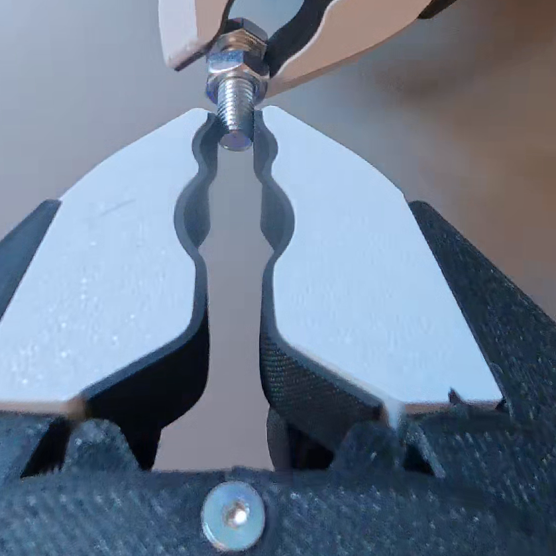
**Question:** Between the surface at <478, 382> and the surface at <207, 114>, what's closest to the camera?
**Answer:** The surface at <478, 382>

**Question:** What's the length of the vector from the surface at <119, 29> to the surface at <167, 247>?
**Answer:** About 163 millimetres

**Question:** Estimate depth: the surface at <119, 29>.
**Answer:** About 204 millimetres

